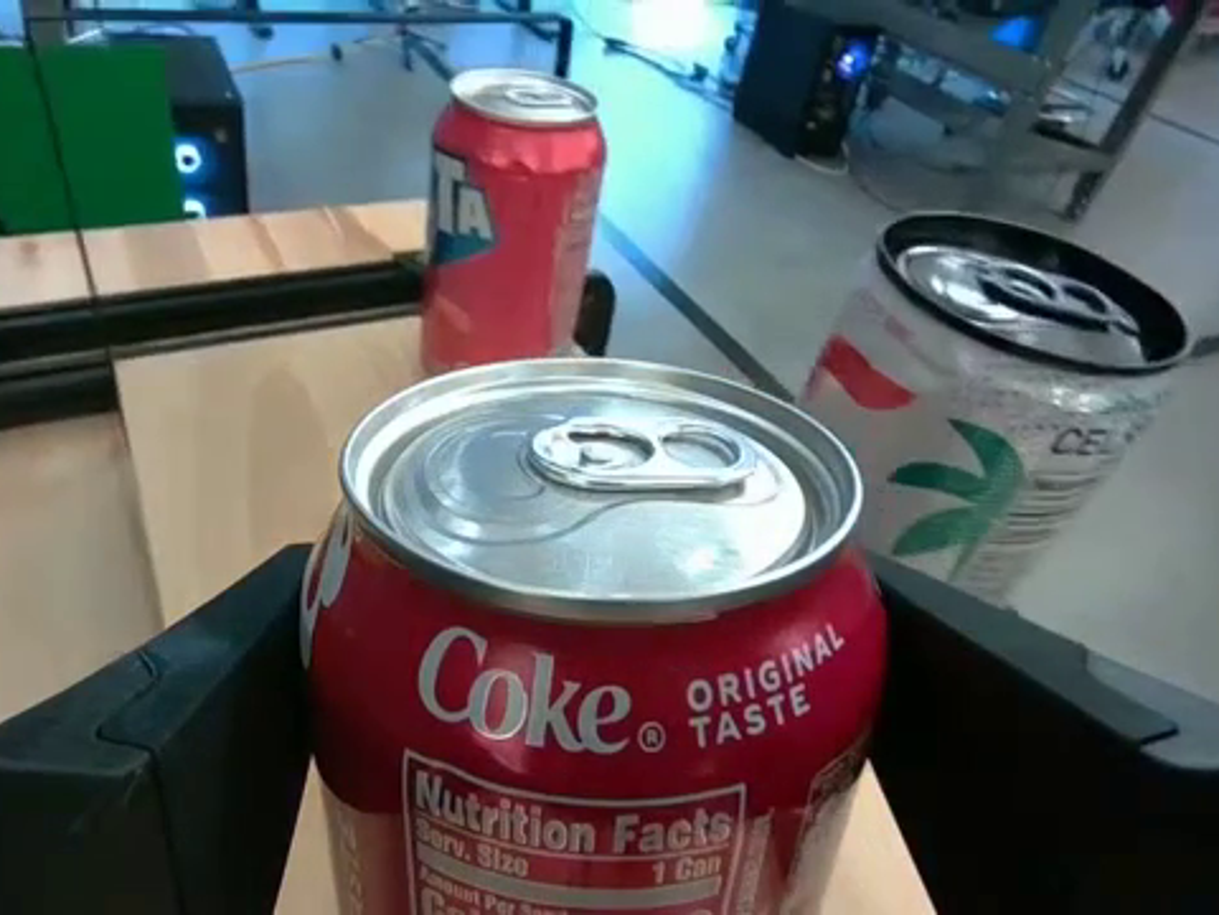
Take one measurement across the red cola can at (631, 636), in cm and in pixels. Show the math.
Actual span ≈ 5.9 cm
Edges: (303, 636), (885, 636)
Apparent span = 885 − 303 = 582 px
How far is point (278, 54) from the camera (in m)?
3.33
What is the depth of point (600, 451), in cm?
8.6
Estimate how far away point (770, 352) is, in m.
2.08
